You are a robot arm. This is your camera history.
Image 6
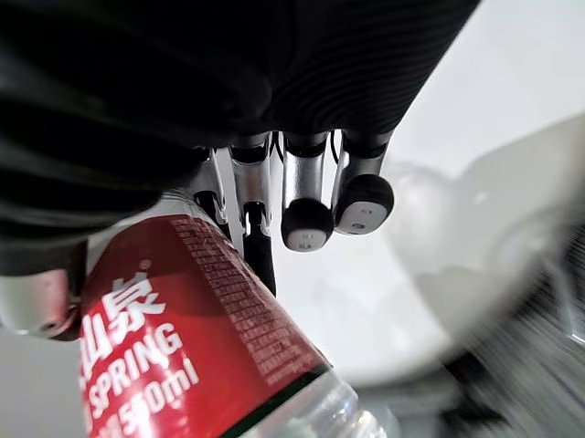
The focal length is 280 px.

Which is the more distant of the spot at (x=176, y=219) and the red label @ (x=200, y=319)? the spot at (x=176, y=219)
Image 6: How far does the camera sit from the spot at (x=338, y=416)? roughly 0.063 m
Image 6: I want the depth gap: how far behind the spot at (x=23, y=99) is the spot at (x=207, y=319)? roughly 0.028 m
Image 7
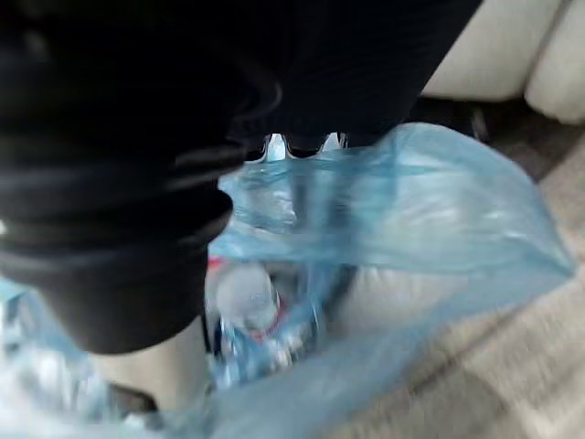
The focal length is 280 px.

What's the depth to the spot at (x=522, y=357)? roughly 0.272 m
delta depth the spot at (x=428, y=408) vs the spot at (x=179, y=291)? roughly 0.207 m
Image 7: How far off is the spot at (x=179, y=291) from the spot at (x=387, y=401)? roughly 0.294 m
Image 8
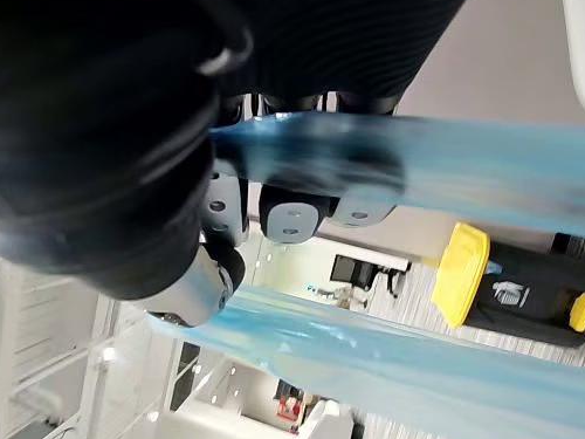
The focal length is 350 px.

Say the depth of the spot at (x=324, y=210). roughly 0.108 m
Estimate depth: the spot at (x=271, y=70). roughly 0.072 m
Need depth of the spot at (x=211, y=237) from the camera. roughly 0.119 m
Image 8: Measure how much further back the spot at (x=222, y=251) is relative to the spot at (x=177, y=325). roughly 0.023 m
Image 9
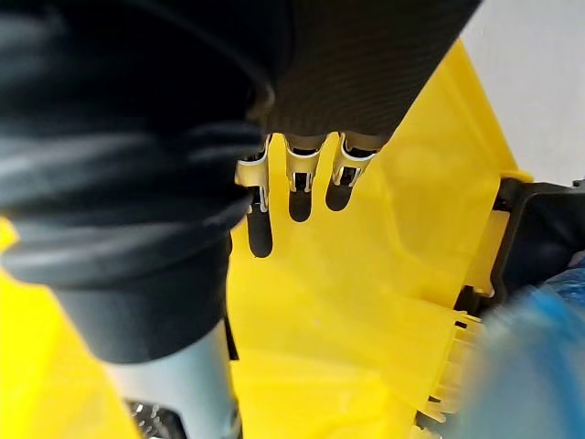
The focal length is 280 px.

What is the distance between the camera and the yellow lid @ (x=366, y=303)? roughly 0.275 m
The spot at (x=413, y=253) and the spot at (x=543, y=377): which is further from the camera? the spot at (x=413, y=253)
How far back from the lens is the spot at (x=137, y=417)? roughly 0.068 m
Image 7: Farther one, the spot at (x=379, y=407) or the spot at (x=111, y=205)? the spot at (x=379, y=407)
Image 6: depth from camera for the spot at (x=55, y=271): roughly 0.068 m
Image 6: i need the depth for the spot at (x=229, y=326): roughly 0.068 m
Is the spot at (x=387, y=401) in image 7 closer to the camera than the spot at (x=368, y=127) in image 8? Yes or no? no
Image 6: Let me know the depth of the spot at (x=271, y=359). roughly 0.065 m
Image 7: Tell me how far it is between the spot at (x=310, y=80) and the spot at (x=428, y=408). roughly 0.319 m
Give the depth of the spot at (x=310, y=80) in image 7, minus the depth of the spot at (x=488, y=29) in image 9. -0.249 m
